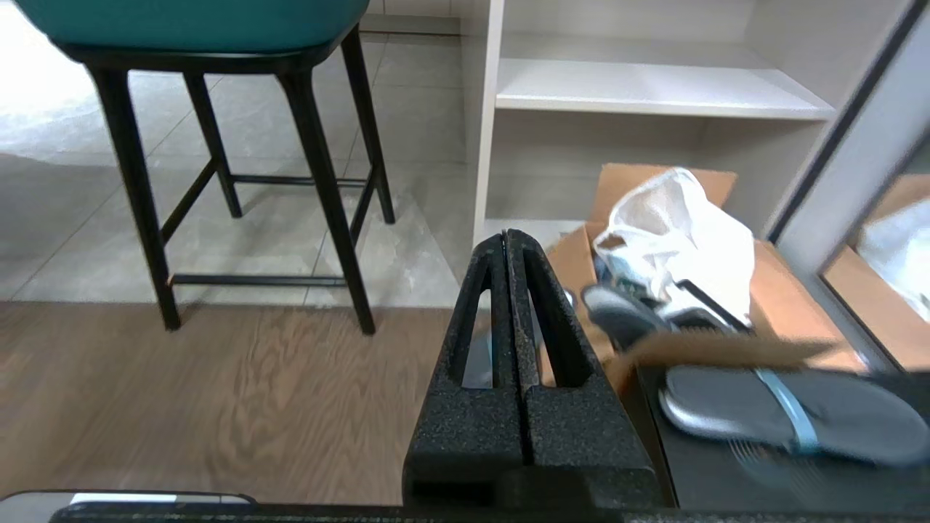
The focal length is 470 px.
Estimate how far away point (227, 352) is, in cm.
92.3
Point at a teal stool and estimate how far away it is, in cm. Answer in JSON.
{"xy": [192, 37], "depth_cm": 56.4}
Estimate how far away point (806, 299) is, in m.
0.789
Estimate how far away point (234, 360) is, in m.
0.909
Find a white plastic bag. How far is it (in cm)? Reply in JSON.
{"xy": [686, 240], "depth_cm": 79.4}
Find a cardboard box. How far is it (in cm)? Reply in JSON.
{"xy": [789, 318], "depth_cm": 74.9}
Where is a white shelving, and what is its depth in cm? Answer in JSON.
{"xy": [567, 73], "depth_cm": 81.1}
